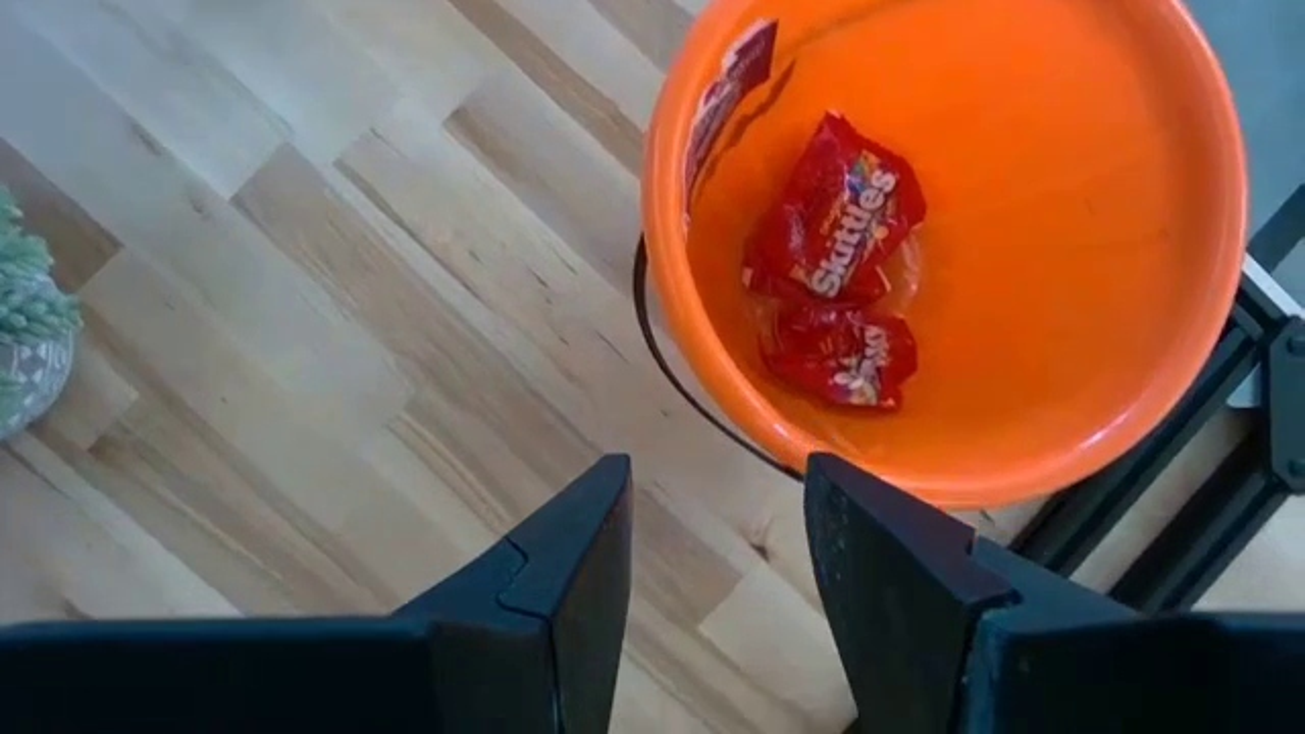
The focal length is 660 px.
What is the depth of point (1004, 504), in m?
0.18
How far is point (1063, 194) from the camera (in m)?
0.23
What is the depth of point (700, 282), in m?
0.29
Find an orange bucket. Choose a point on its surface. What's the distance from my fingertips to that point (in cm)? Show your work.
Where the fingertips would meet: at (730, 479), depth ≈ 10.9 cm
Orange bucket: at (959, 243), depth ≈ 28.3 cm
Forward = object depth - fingertip depth = 28.3 - 10.9 = 17.4 cm
Right of the fingertips ≈ 11.5 cm
Down from the fingertips ≈ -7.2 cm
Total distance = sqrt(forward^2 + right^2 + down^2) = sqrt(17.4^2 + 11.5^2 + (-7.2)^2) = 22.1 cm
